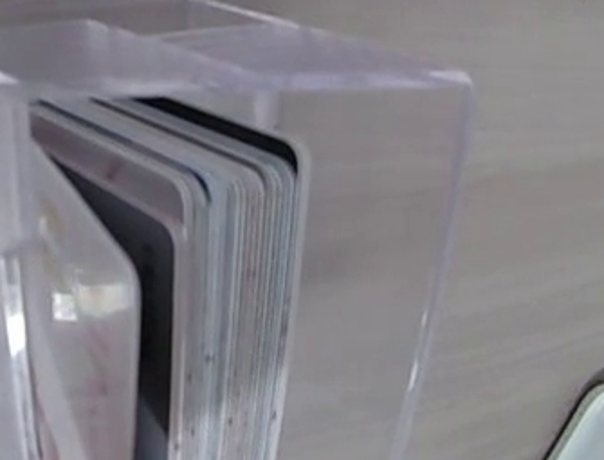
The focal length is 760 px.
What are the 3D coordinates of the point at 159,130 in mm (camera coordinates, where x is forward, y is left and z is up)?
(97, 18, 13)

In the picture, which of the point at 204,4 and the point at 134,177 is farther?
the point at 204,4

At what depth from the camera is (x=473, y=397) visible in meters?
0.258

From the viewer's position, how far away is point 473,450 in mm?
276

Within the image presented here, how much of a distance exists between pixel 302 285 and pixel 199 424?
9.9 cm

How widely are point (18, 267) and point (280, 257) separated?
3.9 centimetres

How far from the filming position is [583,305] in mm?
269

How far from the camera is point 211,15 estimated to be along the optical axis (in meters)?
0.151

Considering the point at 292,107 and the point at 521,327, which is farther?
the point at 521,327

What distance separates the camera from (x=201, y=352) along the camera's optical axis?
0.306 feet

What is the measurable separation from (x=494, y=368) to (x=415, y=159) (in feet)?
0.323

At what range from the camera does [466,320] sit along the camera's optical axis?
0.235 m

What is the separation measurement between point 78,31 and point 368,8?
77 mm

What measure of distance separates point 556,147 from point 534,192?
15 mm

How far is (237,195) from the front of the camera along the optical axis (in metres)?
0.088

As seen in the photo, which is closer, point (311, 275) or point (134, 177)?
point (134, 177)

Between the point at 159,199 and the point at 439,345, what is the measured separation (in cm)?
16.4

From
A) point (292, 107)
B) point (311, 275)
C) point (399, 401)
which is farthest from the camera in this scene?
point (399, 401)

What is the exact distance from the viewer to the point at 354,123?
0.595 feet

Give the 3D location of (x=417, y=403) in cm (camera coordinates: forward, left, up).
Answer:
(23.8, -3.9, -5.6)

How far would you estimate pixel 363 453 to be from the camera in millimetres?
242

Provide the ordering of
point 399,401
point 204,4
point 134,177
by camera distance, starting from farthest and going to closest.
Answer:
point 399,401 > point 204,4 > point 134,177

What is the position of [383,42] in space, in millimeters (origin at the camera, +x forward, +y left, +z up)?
(176, -20, 44)
